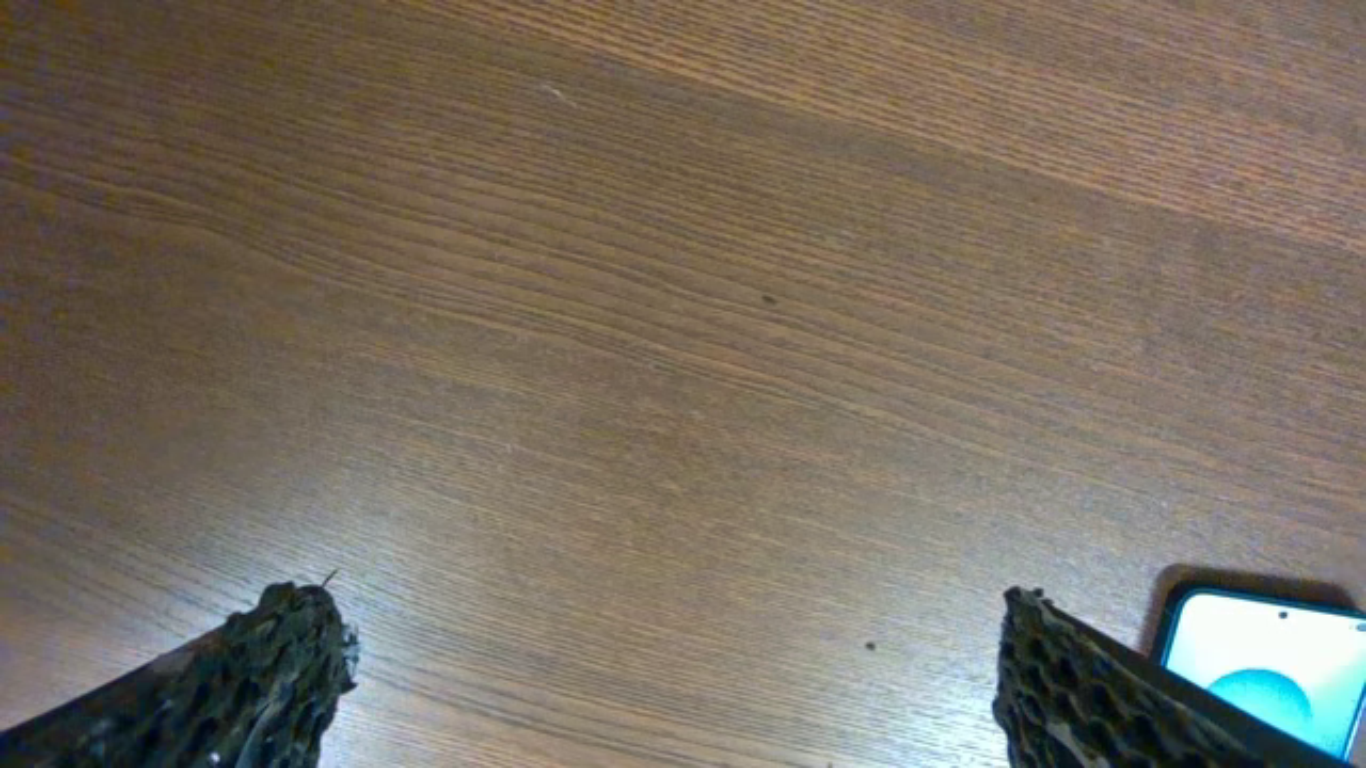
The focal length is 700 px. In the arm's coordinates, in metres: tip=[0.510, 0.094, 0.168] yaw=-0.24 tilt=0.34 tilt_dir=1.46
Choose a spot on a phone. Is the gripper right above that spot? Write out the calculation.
Phone: at (1264, 649)
Going straight down, the gripper lands at: (702, 417)
Error right in the picture ≈ 0.220 m
Error up in the picture ≈ -0.087 m
Picture right, in the arm's axes = (cos(yaw), sin(yaw)) = (cos(-0.24), sin(-0.24)) = (0.971, -0.238)
Picture up, in the arm's axes = (-sin(yaw), cos(yaw)) = (0.238, 0.971)
Move = error right × picture right + error up × picture up = 0.220 × (0.971, -0.238) + (-0.087) × (0.238, 0.971) = (0.193, -0.137) m
Target = tip + move = (0.510, 0.094) + (0.193, -0.137) = (0.703, -0.043) m
Distance to move = √(0.193² + (-0.137)²) = 0.237 m
Lined up (within 0.02 m)? 0.237 ≥ 0.02, so no
